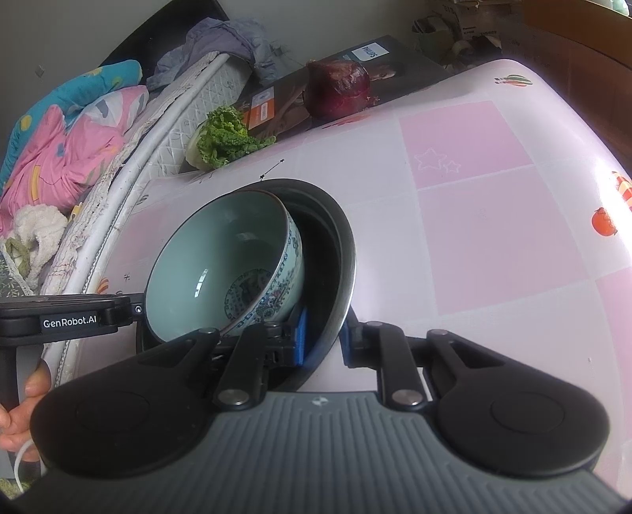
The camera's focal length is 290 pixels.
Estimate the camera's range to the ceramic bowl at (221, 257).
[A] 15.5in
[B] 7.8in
B
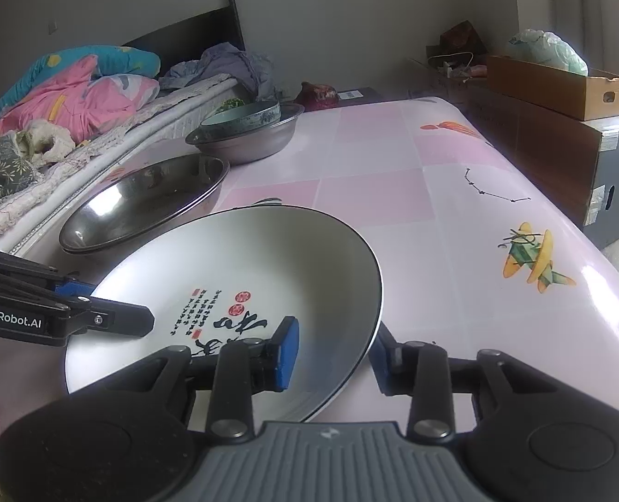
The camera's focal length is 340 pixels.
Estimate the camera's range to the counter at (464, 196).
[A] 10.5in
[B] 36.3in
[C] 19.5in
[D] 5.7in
A
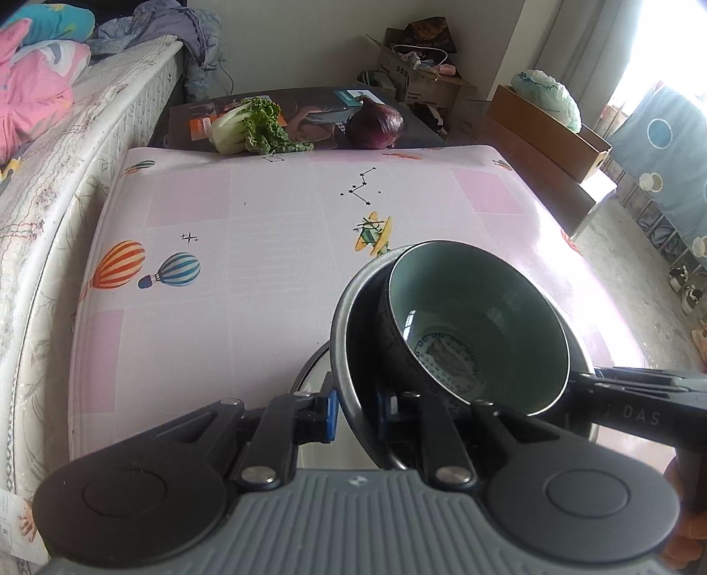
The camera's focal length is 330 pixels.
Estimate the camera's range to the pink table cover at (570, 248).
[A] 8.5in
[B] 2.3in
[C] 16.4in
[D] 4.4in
C
